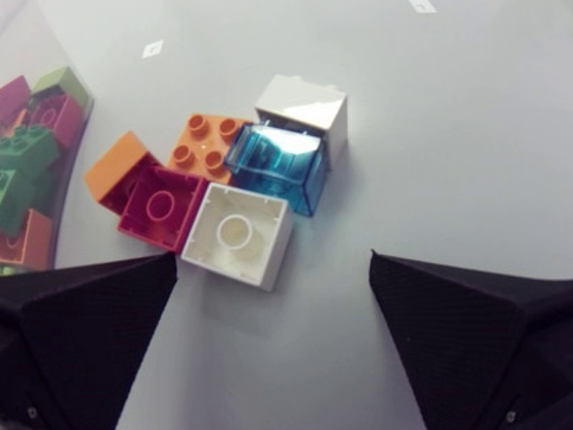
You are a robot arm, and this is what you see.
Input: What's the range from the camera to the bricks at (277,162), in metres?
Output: Close to 0.11 metres.
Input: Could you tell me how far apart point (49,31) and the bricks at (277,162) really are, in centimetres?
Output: About 17 centimetres apart.
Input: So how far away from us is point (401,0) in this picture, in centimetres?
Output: Maybe 17 centimetres.
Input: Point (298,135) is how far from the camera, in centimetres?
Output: I'd estimate 11 centimetres.
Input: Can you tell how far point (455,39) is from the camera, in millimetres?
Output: The camera is 152 millimetres from point (455,39).
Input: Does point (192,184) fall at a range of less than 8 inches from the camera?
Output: yes
